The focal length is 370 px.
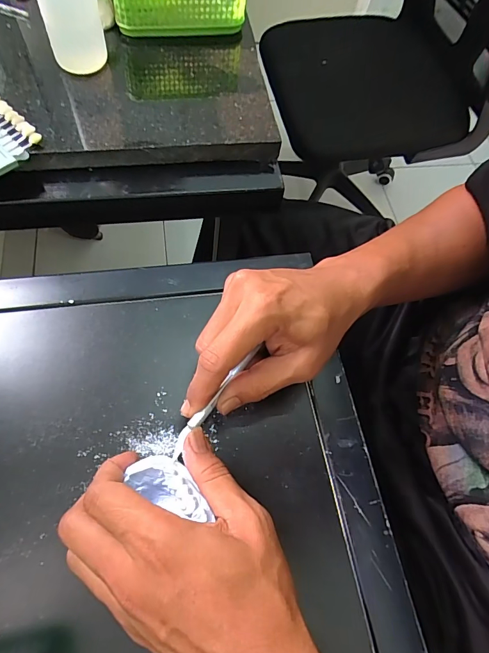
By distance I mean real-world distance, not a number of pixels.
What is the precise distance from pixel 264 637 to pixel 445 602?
26.1 centimetres

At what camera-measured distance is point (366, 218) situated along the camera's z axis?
57.6 cm

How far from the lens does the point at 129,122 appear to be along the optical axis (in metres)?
0.315

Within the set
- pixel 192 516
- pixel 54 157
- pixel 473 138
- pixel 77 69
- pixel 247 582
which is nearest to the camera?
pixel 247 582

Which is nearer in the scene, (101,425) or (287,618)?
(287,618)

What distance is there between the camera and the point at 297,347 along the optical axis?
0.265m

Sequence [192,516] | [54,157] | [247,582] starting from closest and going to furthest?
[247,582] < [192,516] < [54,157]

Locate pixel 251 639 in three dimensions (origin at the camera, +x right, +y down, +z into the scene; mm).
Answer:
(2, 151, 177)

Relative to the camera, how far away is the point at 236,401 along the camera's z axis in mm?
261

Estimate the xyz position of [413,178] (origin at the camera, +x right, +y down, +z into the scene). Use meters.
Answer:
(0.645, -0.571, 1.504)

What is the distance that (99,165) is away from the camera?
311mm

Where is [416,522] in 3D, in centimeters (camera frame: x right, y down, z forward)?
(16.6, 19.2, 37.5)

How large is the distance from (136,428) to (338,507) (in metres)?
0.162

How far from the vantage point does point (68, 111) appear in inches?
12.30

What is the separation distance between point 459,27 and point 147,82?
111.0cm

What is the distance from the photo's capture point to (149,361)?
0.302m

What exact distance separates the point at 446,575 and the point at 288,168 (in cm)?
120.5

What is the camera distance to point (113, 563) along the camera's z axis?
19.0cm

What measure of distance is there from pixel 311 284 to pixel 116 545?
20.7 centimetres

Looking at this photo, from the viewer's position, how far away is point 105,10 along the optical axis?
0.363m

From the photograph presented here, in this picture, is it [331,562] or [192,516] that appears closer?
[192,516]

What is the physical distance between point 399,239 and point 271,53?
0.975 metres

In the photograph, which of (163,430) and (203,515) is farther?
(163,430)
